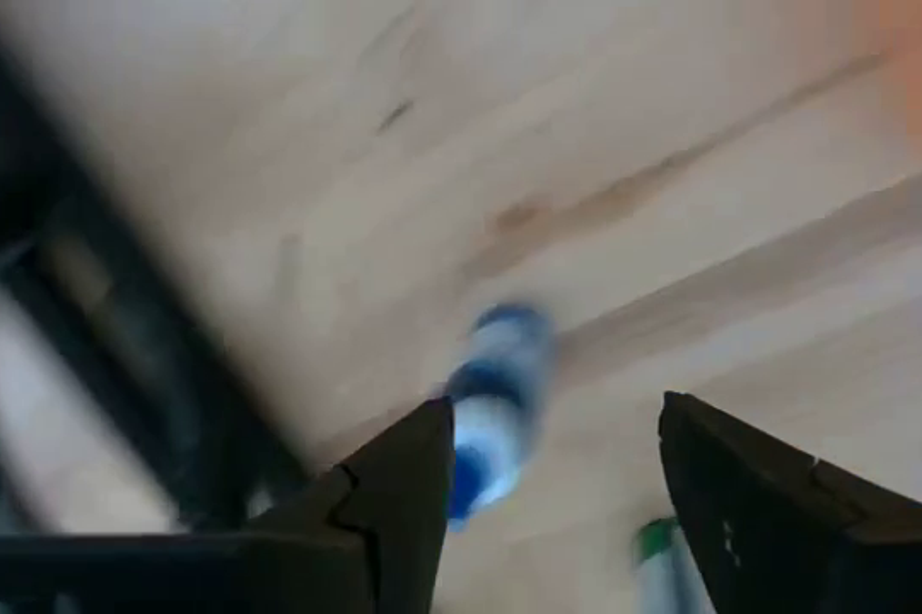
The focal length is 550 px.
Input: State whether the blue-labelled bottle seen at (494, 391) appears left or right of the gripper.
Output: Left
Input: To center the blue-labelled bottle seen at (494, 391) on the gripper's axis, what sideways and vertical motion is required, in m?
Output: Left: 0.01 m, down: 0.03 m
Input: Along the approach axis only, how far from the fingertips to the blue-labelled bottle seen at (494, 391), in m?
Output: 0.06 m
